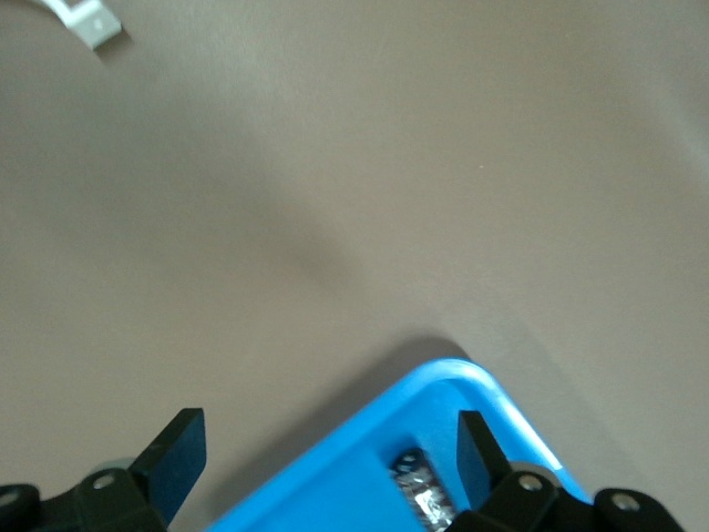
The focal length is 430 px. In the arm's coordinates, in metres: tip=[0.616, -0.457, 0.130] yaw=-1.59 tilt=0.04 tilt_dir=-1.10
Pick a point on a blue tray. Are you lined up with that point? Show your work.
Blue tray: at (340, 488)
Going straight down, the gripper lands at: (336, 347)
Gap right in the image ≈ 0.001 m
Gap up in the image ≈ -0.103 m
Image right, in the arm's axes = (cos(yaw), sin(yaw)) = (cos(-1.59), sin(-1.59)) = (-0.019, -1.000)
Image up, in the arm's axes = (-sin(yaw), cos(yaw)) = (1.000, -0.019)
Move = gap right × image right + gap up × image up = 0.001 × (-0.019, -1.000) + (-0.103) × (1.000, -0.019) = (-0.103, 0.001) m
Goal = tip + move = (0.616, -0.457) + (-0.103, 0.001) = (0.513, -0.456) m
Length of the move = √((-0.103)² + 0.001²) = 0.103 m
Lined up (within 0.02 m)? 0.103 ≥ 0.02, so no
